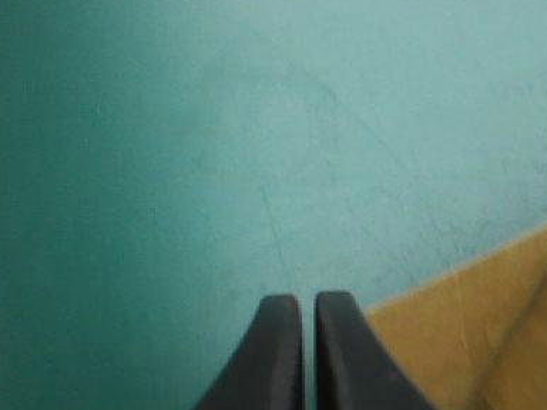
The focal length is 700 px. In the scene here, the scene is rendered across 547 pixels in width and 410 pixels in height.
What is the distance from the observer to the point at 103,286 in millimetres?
387

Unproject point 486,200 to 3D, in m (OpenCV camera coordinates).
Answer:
(0.125, -0.003, 0.410)

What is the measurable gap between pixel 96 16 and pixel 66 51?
0.099 feet

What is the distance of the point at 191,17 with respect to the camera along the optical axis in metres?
0.441

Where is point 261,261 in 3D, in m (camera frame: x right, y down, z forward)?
(-0.007, 0.031, 0.395)

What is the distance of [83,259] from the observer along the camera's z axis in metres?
0.391

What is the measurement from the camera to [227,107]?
422 mm

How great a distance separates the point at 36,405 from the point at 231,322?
0.104 metres

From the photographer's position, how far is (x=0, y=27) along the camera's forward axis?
1.421 ft

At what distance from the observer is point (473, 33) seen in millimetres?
445

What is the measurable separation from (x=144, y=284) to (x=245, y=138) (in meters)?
0.102

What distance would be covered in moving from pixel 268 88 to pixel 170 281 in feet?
0.426

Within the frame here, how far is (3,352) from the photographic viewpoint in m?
0.375

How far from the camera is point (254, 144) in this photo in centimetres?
41.5

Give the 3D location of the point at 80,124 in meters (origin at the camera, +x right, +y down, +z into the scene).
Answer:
(-0.113, -0.047, 0.415)

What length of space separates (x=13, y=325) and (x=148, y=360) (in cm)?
7.3

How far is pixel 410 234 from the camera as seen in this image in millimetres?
403

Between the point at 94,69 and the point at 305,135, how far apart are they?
0.134 metres
